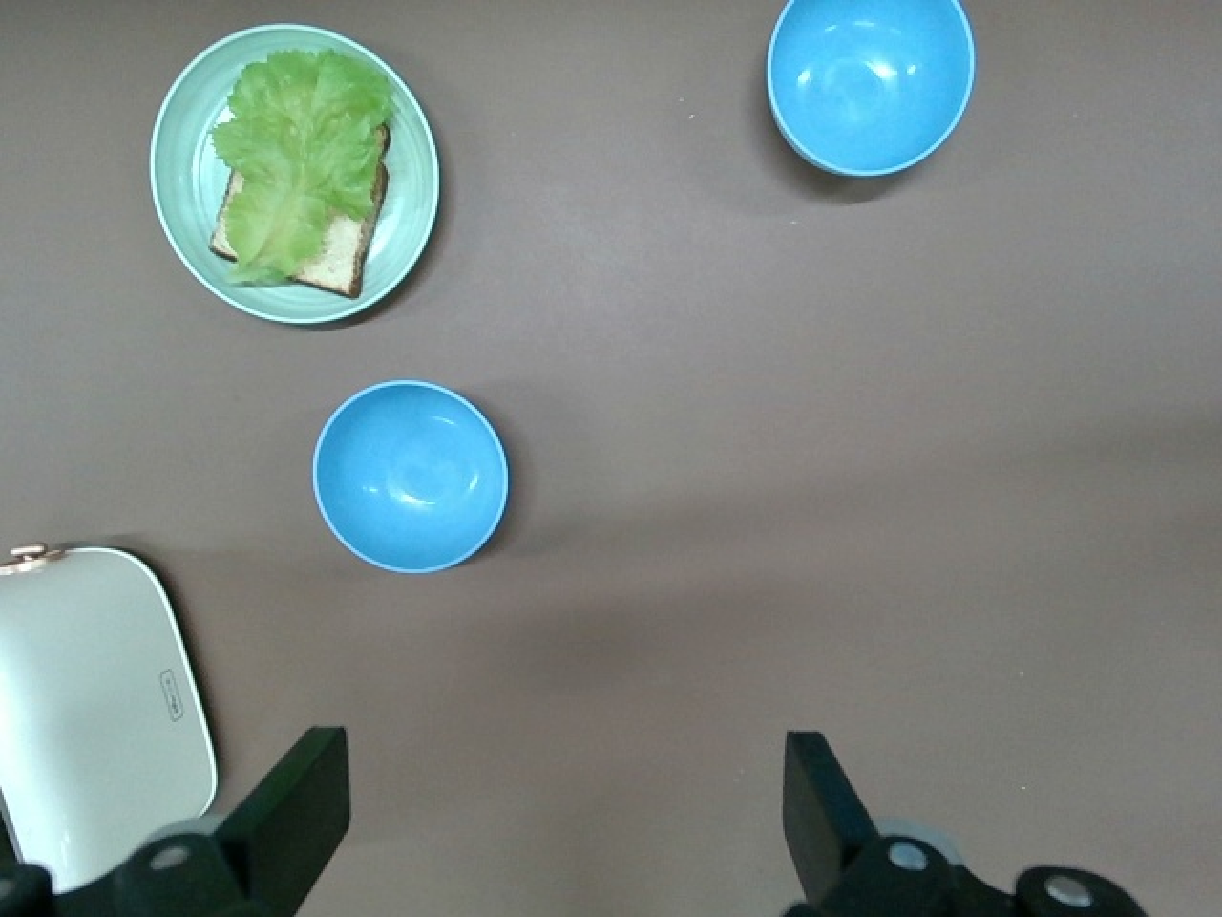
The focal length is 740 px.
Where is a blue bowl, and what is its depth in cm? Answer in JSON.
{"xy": [871, 77], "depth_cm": 51.9}
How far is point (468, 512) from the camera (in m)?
0.55
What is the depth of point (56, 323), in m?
0.55
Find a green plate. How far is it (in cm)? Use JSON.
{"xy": [188, 172], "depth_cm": 52.0}
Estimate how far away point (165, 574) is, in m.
0.57
